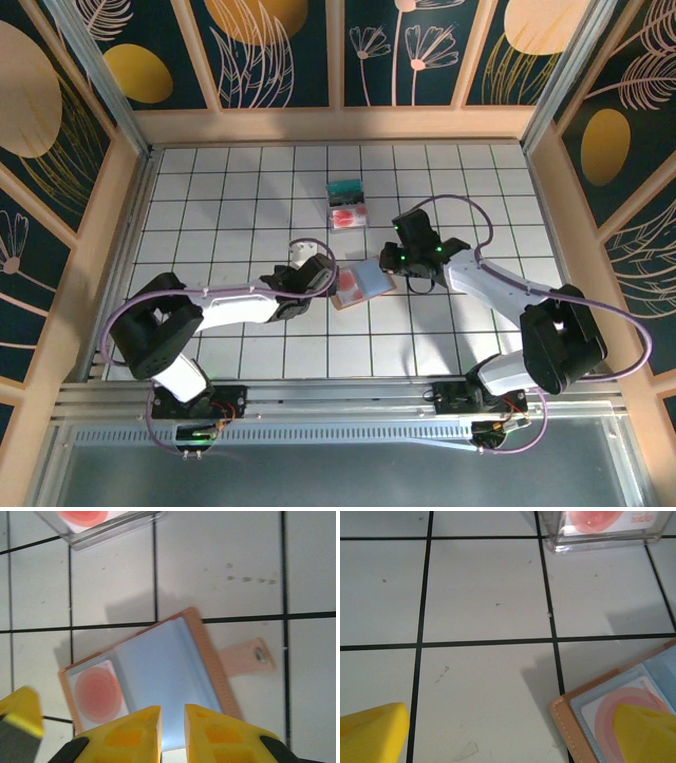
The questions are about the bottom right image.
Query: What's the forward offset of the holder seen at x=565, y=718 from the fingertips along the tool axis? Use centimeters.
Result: roughly 2.6 centimeters
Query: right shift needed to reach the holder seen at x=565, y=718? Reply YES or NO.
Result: YES
